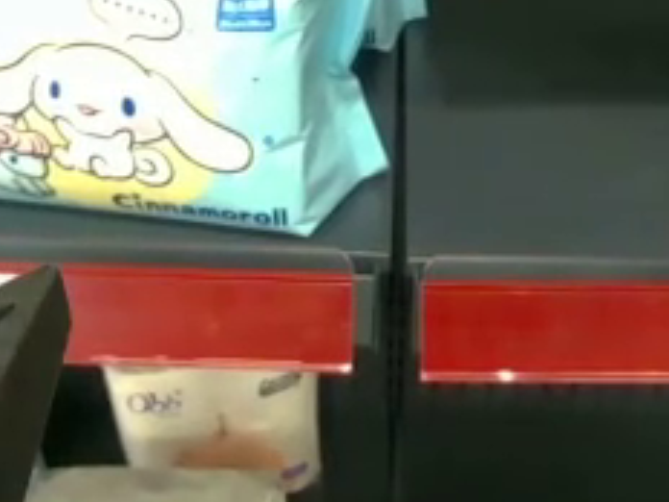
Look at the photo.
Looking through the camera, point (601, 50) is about 49.9 centimetres away.
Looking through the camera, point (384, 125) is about 44.0 centimetres away.
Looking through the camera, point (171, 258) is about 36.2 centimetres away.
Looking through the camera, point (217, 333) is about 36.3 centimetres away.
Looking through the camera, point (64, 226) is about 37.5 centimetres away.
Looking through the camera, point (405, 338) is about 37.8 centimetres away.
